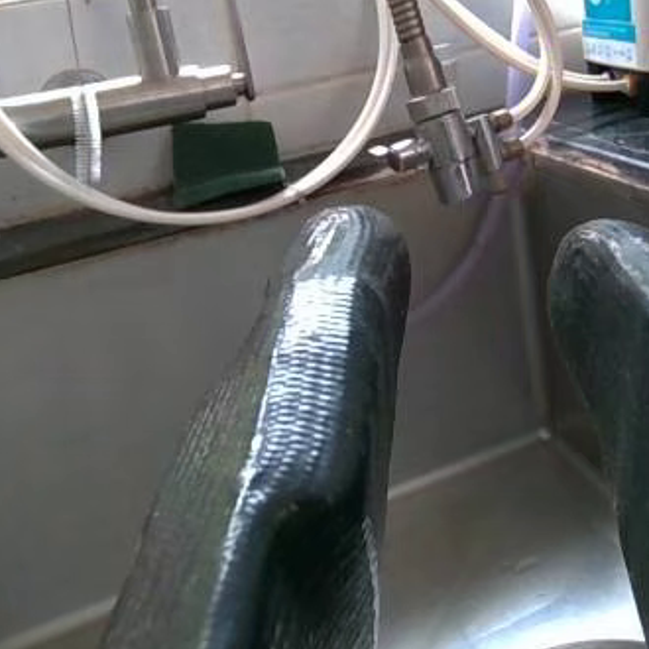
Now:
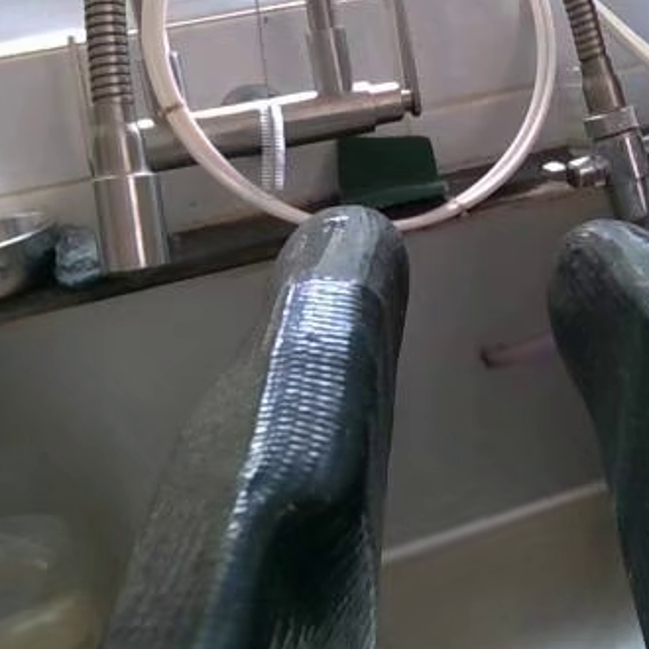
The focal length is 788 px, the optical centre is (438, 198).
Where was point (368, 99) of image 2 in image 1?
[197, 83]
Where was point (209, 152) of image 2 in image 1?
[19, 143]
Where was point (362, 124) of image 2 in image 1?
[192, 110]
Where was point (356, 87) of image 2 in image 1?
[184, 71]
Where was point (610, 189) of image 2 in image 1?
[434, 173]
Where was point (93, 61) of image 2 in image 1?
out of view
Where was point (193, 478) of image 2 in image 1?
on the gripper
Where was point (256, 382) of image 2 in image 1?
on the gripper
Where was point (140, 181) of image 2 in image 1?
out of view
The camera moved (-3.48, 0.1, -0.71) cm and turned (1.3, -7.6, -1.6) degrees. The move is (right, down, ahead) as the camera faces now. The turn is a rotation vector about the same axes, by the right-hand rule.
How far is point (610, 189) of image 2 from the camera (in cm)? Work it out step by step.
Match in image 1: (434, 173)
Lens distortion: small
With the camera's turn undone = (434, 173) rotated by (-1.3, 7.6, 1.6) degrees = (539, 192)
Disparity in x = 539 - 610 = -71 px
Pixels from centre = 539 - 438 = 101 px
Depth = (focal length * move right - pixels from centre * move ahead) / disparity = (788 * (-3.48) - 101 * (-0.71)) / (-71) = (-2742.24 - (-71.71)) / (-71) = -2670.53 / (-71) = 37.6 cm
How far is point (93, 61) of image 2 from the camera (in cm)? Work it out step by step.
Match in image 1: out of view, so can't triangulate
Depth by eye: about 26.7 cm
